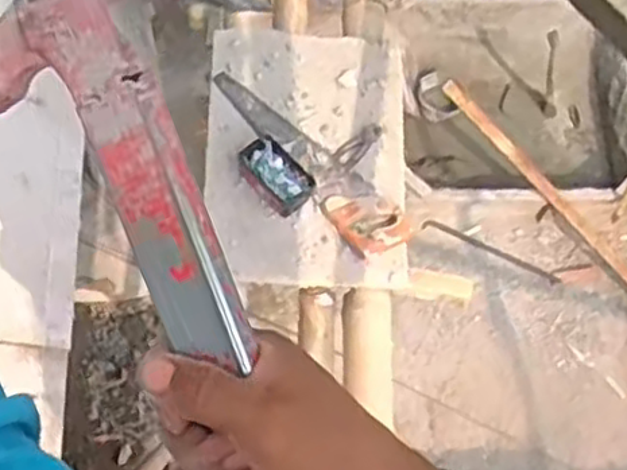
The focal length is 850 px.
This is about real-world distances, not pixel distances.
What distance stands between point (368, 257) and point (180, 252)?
1.158m

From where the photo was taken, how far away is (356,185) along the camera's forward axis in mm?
1532

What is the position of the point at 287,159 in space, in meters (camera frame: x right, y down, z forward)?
(-0.048, -0.131, 1.524)

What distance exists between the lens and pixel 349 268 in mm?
1478

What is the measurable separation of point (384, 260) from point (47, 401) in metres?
0.844

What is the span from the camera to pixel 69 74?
32.7 cm

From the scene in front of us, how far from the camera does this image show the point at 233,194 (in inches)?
59.93

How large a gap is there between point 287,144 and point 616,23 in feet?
2.395

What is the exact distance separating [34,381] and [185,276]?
441 millimetres

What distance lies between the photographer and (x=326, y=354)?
1488 mm

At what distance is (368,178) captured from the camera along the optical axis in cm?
154.6

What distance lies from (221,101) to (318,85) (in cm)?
18.4

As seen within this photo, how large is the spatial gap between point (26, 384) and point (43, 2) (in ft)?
1.528

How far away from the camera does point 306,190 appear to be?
4.918 feet

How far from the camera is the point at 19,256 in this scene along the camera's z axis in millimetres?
752

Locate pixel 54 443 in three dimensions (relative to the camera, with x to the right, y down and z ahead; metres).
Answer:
(-0.224, 0.181, 0.703)

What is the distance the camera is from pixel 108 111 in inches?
12.86

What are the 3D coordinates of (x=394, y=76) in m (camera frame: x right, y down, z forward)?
(0.145, -0.289, 1.624)
